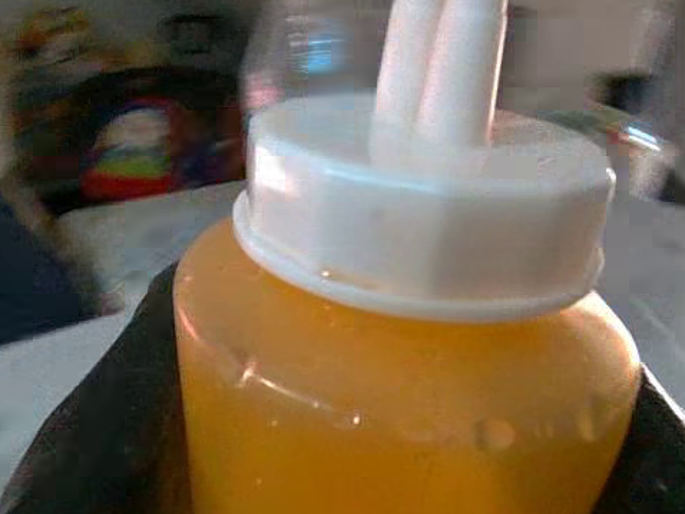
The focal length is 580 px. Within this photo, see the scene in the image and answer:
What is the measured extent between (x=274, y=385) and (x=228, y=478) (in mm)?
13

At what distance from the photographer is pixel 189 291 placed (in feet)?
0.19

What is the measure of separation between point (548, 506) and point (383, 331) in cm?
2.3

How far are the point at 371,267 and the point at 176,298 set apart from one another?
0.02 metres

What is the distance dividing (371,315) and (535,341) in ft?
0.05

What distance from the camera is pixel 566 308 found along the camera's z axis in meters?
0.06

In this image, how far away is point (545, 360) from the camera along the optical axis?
5.8 centimetres

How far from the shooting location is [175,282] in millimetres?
61

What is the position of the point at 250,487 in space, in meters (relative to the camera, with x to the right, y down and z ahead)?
(-0.009, 0.023, 0.056)

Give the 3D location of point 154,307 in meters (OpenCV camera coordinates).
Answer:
(-0.022, 0.006, 0.066)

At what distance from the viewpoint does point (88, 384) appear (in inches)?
2.32

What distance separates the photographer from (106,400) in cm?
5.7

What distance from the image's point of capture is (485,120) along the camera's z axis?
0.204 ft

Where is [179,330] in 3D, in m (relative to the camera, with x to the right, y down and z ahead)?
(-0.016, 0.007, 0.058)

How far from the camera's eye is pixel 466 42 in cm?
5.7

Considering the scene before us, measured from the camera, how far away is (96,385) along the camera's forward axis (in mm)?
58
